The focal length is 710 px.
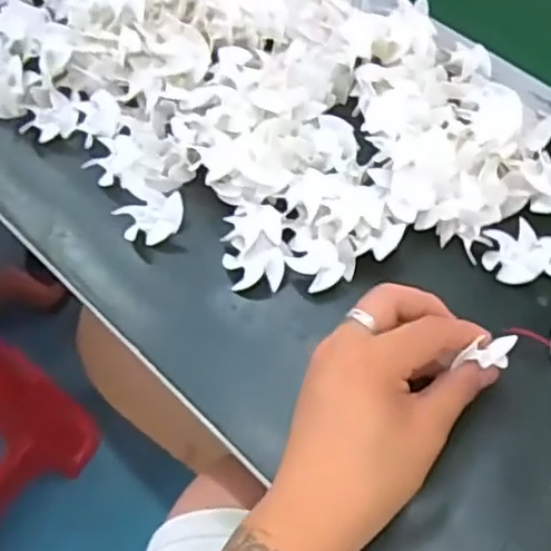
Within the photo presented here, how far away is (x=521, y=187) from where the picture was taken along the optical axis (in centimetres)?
42.8

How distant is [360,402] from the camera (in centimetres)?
32.2

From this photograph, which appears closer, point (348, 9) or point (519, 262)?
point (519, 262)

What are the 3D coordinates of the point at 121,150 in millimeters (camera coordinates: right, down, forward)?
(-100, -84, 500)

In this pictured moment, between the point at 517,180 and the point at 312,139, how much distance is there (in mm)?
139

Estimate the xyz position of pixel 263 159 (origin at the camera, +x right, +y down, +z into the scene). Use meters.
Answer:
(-0.005, -0.073, 0.451)

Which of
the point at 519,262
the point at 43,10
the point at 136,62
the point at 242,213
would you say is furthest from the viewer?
the point at 43,10

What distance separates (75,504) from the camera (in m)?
1.205

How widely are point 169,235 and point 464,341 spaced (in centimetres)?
21.2

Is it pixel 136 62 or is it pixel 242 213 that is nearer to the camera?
pixel 242 213

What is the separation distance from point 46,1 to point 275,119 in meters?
0.241

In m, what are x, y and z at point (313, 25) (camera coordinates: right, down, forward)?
(0.028, -0.175, 0.495)

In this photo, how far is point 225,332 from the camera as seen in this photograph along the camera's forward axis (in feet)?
2.554

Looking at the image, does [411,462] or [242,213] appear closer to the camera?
[411,462]

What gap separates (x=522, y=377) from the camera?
39.5 centimetres

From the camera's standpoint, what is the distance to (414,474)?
336mm

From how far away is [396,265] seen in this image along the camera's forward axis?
0.444m

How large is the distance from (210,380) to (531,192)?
1.489 ft

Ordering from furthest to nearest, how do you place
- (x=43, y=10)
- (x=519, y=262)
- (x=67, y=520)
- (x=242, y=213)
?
(x=67, y=520)
(x=43, y=10)
(x=242, y=213)
(x=519, y=262)

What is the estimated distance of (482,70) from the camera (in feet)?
1.627

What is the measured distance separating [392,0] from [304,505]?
1.304 feet

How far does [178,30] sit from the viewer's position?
49.7 centimetres

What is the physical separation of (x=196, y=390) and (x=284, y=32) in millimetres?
416
